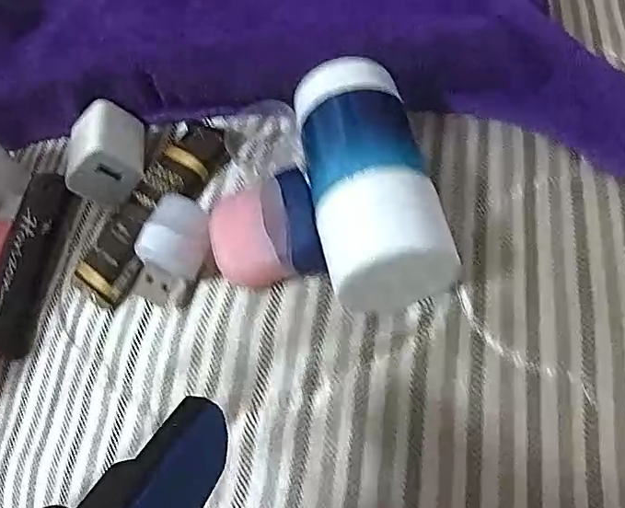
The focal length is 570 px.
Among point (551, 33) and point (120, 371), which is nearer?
point (551, 33)

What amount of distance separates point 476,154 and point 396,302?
62 mm

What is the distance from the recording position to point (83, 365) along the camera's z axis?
0.186m

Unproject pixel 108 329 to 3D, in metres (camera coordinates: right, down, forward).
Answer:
(-0.074, 0.026, 0.191)

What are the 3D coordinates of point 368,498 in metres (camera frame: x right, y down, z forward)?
(0.012, 0.064, 0.140)

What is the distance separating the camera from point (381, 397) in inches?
6.02

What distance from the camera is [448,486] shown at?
0.443 feet

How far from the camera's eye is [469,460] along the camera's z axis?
137 mm

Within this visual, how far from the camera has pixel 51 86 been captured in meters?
0.222

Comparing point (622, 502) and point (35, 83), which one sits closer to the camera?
point (622, 502)

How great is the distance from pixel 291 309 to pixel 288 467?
4.8cm

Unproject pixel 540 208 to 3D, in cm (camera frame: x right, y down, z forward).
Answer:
(7.2, -1.5, 16.8)

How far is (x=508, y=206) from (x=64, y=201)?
0.178 metres

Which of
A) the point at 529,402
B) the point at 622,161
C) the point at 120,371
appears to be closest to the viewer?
the point at 529,402

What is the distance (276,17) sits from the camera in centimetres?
24.8

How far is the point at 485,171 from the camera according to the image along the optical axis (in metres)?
0.180

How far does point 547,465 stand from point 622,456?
0.068 feet

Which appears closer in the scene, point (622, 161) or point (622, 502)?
point (622, 502)

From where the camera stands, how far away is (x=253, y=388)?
0.165 m

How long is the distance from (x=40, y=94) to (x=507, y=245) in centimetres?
20.7

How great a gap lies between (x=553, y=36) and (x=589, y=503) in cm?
14.0

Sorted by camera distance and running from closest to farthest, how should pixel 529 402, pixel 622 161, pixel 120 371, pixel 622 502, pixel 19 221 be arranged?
pixel 622 502 < pixel 529 402 < pixel 622 161 < pixel 120 371 < pixel 19 221

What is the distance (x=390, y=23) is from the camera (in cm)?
17.7
